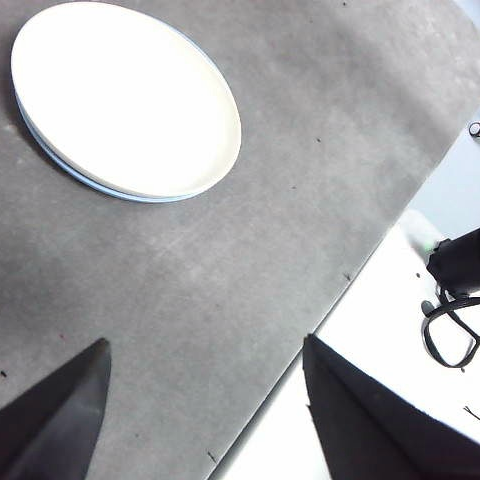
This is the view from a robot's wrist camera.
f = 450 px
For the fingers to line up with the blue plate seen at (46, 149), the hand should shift 12.8 centimetres left.
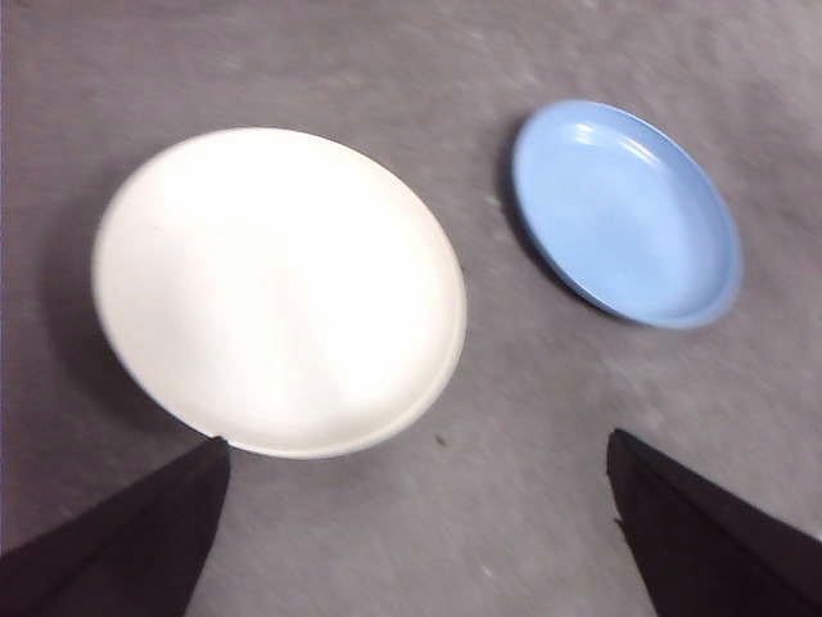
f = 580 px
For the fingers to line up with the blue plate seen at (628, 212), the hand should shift 17.1 centimetres right.
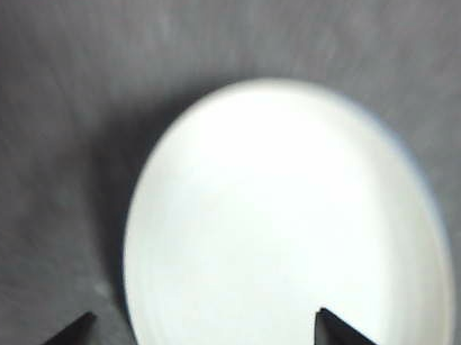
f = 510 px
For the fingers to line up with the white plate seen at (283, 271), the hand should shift 4.3 centimetres right.
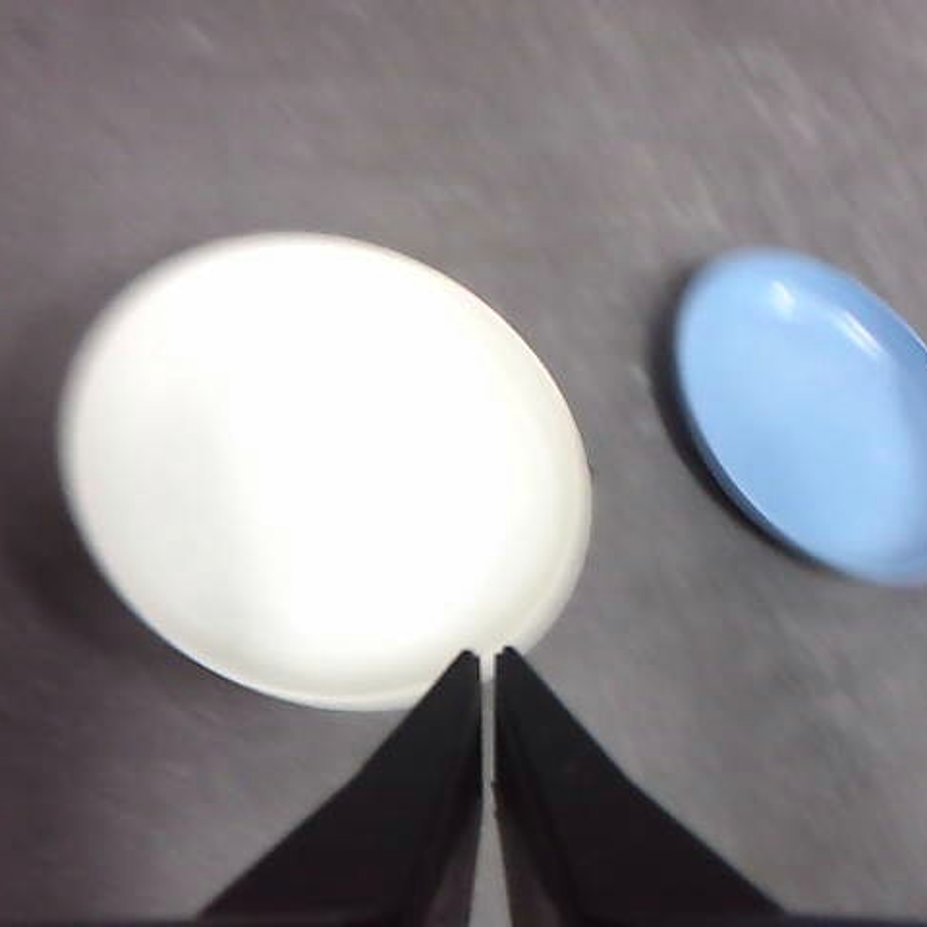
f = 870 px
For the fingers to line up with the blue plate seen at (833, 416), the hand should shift 19.3 centimetres right.
